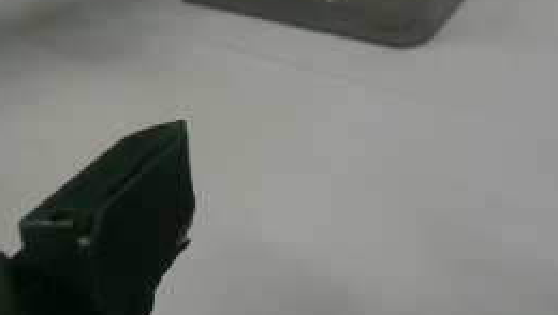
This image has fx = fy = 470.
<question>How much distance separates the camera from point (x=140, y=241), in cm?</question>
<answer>7.6 centimetres.</answer>
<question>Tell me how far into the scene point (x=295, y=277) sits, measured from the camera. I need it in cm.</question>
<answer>18.4 centimetres.</answer>
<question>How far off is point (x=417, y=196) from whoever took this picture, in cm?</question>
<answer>19.8 centimetres.</answer>
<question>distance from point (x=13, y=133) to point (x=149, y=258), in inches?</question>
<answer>10.0 inches.</answer>
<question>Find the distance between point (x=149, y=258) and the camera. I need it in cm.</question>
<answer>7.9 centimetres.</answer>
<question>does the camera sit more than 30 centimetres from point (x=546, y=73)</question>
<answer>No.</answer>
